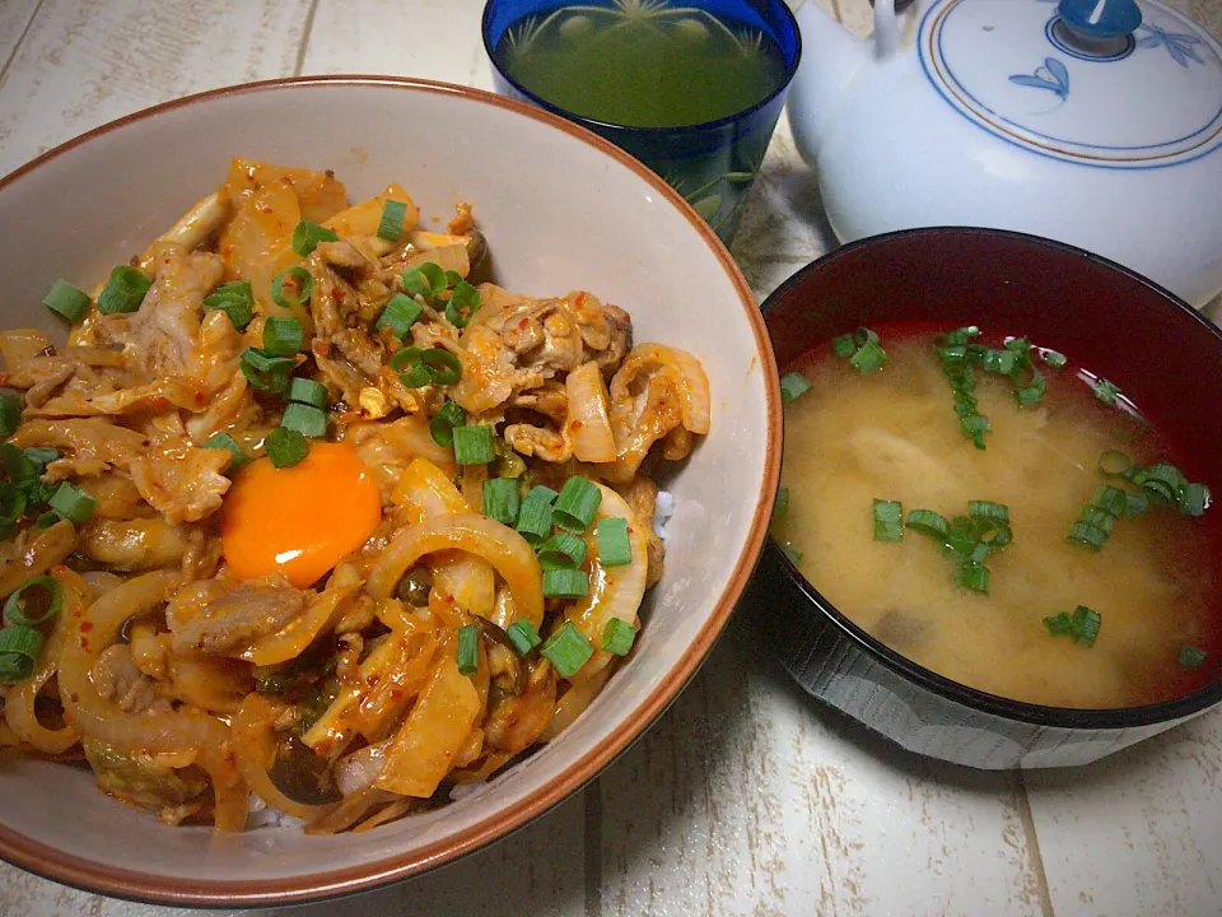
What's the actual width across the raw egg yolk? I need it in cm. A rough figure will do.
Roughly 4 cm
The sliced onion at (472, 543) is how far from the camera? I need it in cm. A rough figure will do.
Roughly 26 cm
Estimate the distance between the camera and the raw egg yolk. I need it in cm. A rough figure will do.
Roughly 27 cm
